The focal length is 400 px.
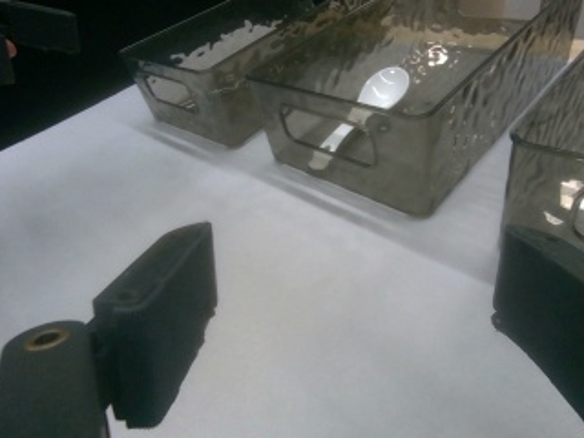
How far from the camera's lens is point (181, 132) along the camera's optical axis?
0.42 metres

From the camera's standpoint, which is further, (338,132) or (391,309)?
(338,132)

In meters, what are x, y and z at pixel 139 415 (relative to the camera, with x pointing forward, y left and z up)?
(0.067, 0.025, -0.033)

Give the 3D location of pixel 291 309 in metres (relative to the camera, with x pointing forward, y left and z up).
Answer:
(0.228, 0.000, -0.052)

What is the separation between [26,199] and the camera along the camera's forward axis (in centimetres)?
39.1

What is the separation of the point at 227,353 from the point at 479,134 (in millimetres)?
211

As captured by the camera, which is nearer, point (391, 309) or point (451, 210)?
point (391, 309)

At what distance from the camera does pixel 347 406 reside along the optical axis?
0.18 metres

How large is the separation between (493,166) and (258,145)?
0.20 meters

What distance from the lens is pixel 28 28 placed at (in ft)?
0.88

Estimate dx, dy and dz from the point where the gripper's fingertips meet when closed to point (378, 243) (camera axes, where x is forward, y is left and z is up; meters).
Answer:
(0.137, -0.039, -0.009)

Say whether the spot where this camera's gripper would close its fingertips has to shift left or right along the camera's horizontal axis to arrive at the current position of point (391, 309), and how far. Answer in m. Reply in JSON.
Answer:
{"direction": "right", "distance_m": 0.037}

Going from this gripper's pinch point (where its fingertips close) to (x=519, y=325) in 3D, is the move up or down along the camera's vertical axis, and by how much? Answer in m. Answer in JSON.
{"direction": "down", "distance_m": 0.018}

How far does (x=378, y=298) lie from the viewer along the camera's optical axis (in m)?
0.22

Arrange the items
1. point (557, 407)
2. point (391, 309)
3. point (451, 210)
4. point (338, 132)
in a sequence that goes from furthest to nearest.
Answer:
point (338, 132) → point (451, 210) → point (391, 309) → point (557, 407)

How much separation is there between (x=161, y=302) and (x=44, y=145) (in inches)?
19.58

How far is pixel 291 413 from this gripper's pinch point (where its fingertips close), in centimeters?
11.3

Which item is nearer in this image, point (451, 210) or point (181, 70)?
point (451, 210)

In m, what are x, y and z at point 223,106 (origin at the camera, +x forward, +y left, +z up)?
(0.348, 0.058, 0.097)

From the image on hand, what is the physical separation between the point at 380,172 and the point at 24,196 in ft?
1.14

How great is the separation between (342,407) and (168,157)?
0.956 ft

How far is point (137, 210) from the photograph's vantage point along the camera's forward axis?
33.6 cm

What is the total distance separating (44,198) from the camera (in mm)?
387

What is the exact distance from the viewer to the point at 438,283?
8.52 inches

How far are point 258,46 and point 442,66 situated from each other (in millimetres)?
190

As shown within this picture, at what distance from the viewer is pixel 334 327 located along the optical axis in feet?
0.70

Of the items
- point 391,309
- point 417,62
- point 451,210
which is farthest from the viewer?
point 417,62
